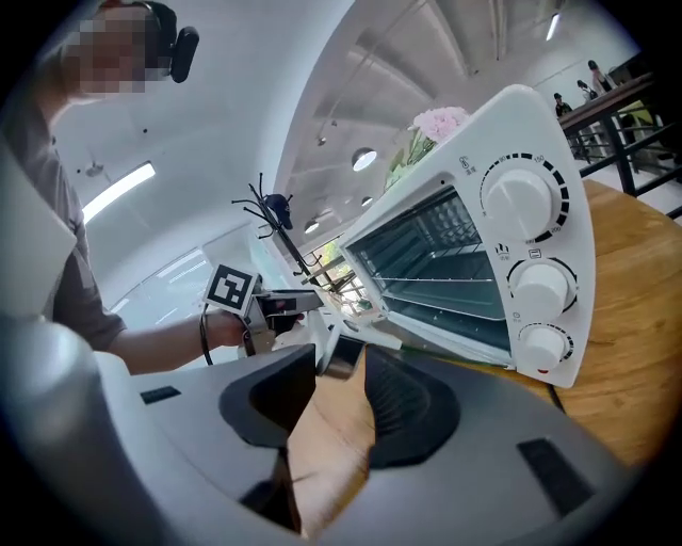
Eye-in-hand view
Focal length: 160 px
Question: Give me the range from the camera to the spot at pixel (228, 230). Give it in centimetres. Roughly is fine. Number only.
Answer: 222

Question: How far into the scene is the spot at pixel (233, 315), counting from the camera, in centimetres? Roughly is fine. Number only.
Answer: 22

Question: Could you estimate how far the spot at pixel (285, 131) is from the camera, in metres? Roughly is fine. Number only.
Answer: 1.14

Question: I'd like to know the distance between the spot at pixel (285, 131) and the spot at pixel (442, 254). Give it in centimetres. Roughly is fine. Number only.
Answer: 161

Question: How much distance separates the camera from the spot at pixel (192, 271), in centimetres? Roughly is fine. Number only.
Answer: 188

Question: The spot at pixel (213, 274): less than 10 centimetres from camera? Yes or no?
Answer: no

